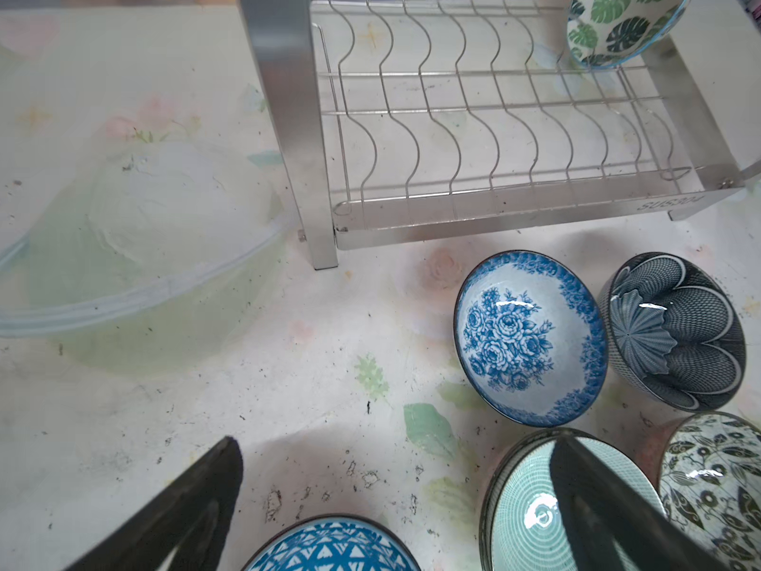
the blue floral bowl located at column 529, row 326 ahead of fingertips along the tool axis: 17.2 centimeters
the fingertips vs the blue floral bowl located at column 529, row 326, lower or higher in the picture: lower
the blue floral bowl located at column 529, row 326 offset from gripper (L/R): right by 11.8 centimeters
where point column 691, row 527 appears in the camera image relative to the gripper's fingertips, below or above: below
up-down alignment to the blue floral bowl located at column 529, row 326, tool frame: down by 7.7 centimeters
